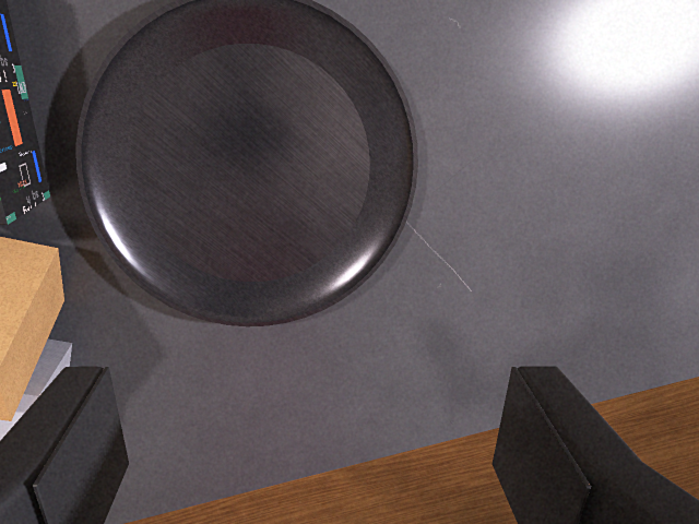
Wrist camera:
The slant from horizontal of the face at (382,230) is 31°.
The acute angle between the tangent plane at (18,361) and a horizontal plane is 90°.
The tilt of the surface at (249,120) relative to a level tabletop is 0°.
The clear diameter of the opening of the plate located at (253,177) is 171 mm.
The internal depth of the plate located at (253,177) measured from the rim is 12 mm.
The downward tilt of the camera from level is 66°.
